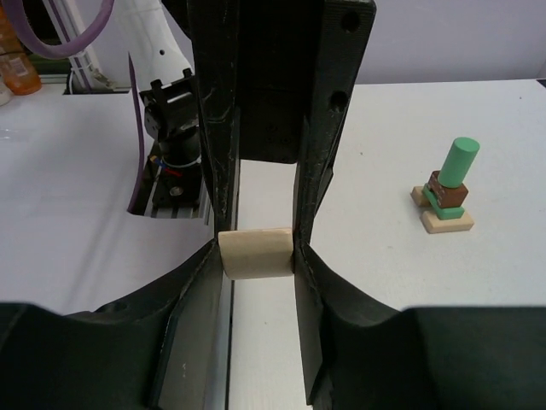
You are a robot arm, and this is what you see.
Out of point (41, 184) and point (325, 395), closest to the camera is point (325, 395).
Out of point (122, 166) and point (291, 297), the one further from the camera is point (122, 166).
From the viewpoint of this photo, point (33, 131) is 63.9 cm away.
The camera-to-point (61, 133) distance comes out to 63.2 cm.
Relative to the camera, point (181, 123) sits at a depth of 45.5 cm.
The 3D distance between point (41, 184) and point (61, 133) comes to 14.5 cm.
